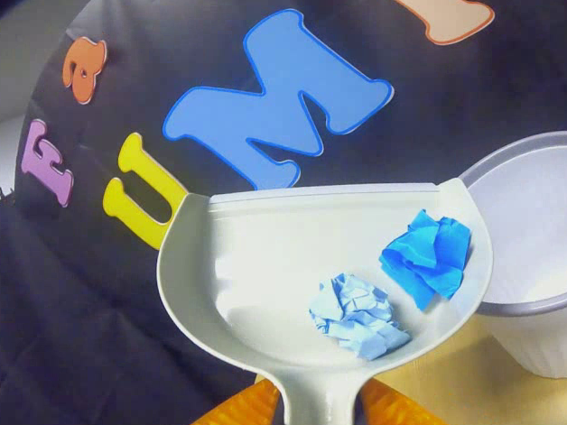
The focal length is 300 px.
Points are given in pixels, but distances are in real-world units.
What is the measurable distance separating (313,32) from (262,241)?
0.410m

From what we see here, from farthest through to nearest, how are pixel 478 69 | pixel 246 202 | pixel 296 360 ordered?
pixel 478 69 > pixel 246 202 > pixel 296 360

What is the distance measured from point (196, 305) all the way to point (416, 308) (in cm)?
12.9

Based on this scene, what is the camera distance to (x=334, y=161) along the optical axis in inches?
18.95

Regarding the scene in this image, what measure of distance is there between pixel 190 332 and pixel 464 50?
0.545 m

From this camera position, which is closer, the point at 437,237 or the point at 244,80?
the point at 437,237

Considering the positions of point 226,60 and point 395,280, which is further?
point 226,60

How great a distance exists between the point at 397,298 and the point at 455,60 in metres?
0.449

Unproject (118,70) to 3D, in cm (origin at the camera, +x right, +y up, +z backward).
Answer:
(-35.5, 35.1, -46.5)

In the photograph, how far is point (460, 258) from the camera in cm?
13.9

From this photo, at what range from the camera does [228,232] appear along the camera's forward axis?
0.643ft

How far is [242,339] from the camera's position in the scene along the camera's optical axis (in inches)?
5.97

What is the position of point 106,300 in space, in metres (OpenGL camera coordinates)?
(-0.552, -0.277, -0.727)

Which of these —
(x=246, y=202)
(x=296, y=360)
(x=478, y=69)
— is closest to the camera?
(x=296, y=360)

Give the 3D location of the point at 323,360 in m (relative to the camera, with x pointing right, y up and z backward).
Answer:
(0.020, -0.088, -0.133)

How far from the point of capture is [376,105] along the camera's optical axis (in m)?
0.421

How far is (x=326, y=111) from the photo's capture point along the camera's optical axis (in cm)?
44.4

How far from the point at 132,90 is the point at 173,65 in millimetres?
110

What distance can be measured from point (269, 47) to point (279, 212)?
377 mm

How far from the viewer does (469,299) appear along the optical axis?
0.114 meters

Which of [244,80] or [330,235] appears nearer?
[330,235]

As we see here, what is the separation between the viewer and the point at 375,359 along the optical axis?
0.124 meters

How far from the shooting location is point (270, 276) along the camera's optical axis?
173 mm
